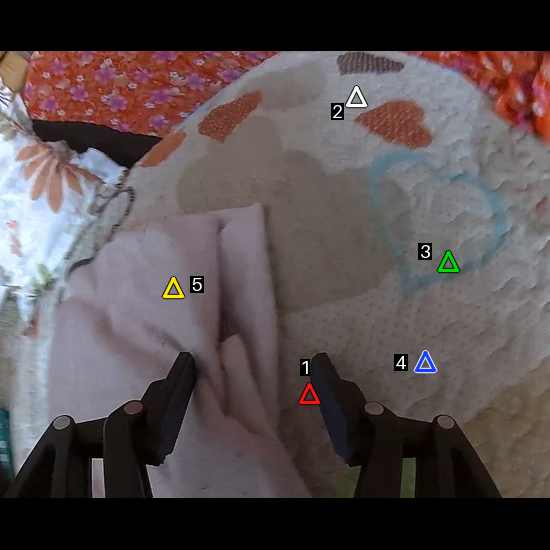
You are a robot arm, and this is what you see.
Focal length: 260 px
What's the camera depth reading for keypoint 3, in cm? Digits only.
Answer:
10.8
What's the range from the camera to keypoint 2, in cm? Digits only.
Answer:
17.5
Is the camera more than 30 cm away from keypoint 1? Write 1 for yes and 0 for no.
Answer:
0
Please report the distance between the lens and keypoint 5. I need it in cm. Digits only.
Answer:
13.5
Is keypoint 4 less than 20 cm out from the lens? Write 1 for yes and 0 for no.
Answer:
1
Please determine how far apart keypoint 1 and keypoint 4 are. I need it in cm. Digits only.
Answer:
5.8
